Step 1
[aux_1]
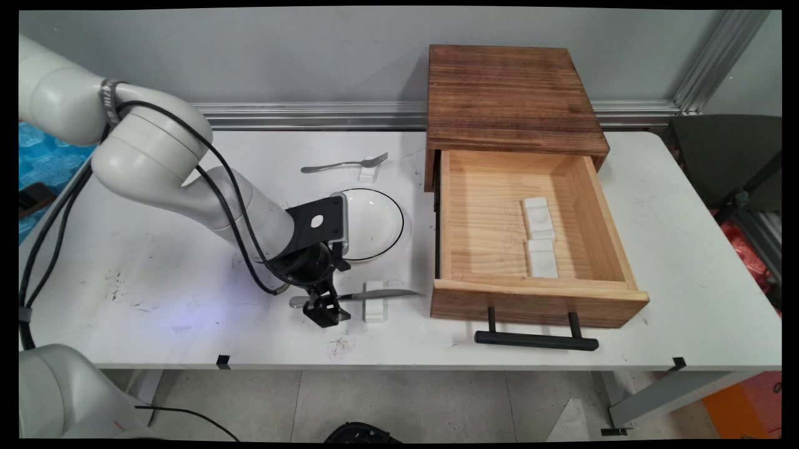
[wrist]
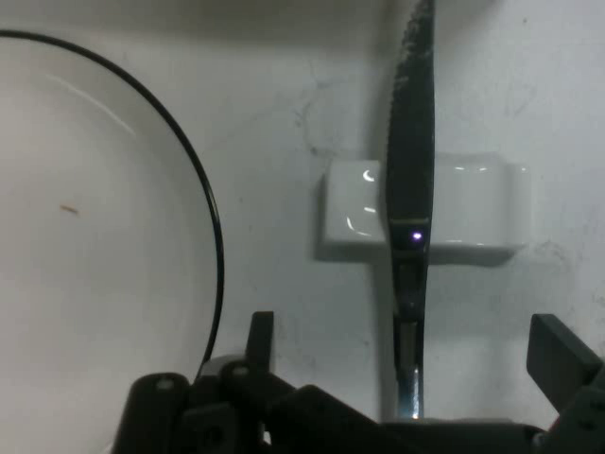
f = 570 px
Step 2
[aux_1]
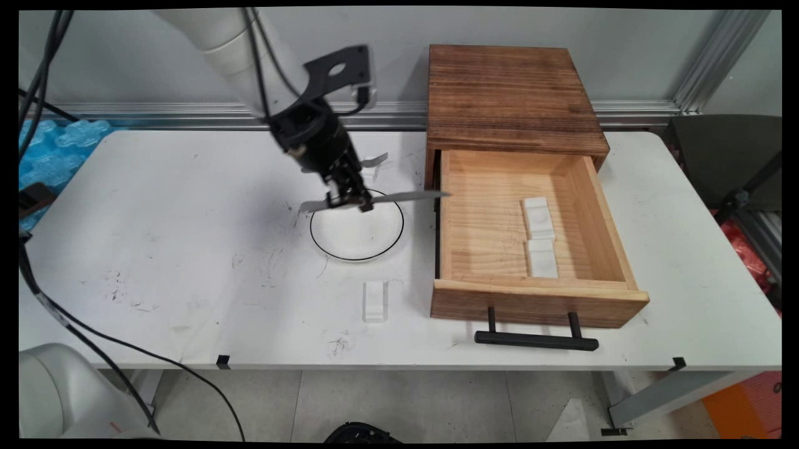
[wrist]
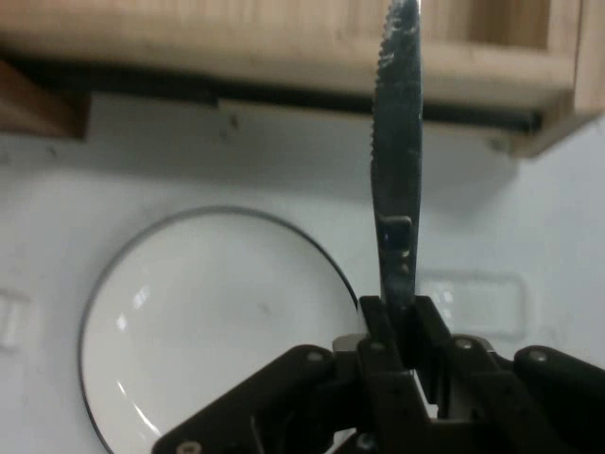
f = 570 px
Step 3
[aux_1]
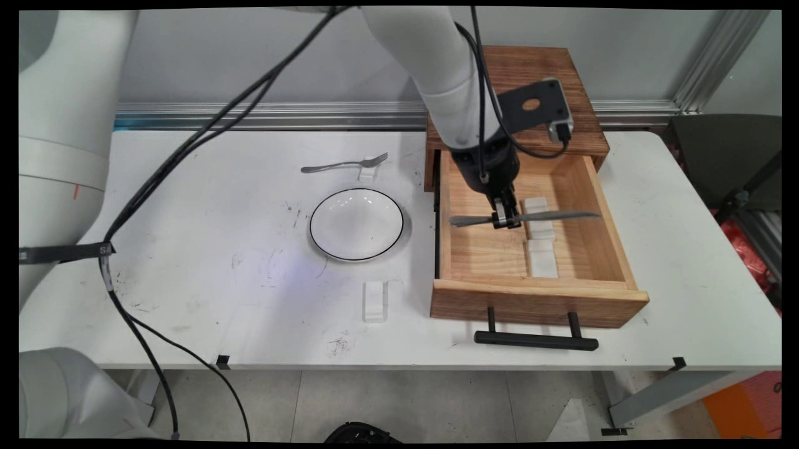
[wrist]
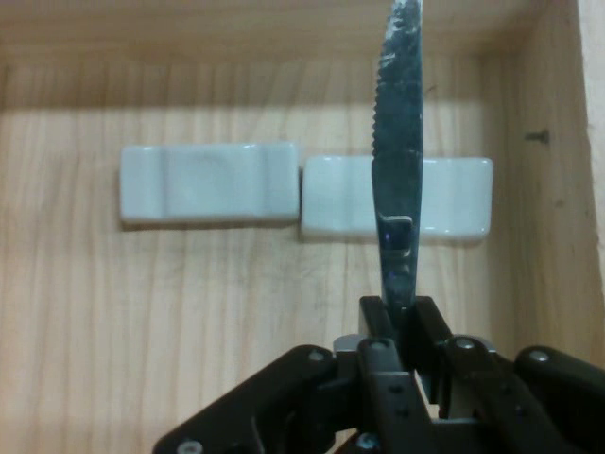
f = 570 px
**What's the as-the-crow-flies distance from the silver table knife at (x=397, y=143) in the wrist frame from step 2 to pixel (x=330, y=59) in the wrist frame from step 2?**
About 0.127 meters.

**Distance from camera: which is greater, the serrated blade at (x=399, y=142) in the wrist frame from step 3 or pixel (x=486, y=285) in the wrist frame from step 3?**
Pixel (x=486, y=285) in the wrist frame from step 3.

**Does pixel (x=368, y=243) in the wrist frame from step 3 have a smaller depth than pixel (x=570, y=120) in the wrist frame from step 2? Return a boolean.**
False

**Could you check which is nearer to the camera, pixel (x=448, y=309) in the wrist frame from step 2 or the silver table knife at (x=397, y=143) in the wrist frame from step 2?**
The silver table knife at (x=397, y=143) in the wrist frame from step 2.

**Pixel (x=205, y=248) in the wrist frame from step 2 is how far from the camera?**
About 0.377 meters.

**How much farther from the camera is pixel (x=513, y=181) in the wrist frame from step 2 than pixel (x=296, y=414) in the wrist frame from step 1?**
0.270 meters.

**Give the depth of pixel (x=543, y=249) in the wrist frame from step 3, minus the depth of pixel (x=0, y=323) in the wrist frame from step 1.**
0.090 meters.

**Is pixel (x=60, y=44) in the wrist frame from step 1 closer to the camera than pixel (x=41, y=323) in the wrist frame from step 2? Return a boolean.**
True

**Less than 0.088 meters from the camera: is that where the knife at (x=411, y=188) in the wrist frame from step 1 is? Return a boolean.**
False

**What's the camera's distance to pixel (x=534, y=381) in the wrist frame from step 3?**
About 0.130 meters.

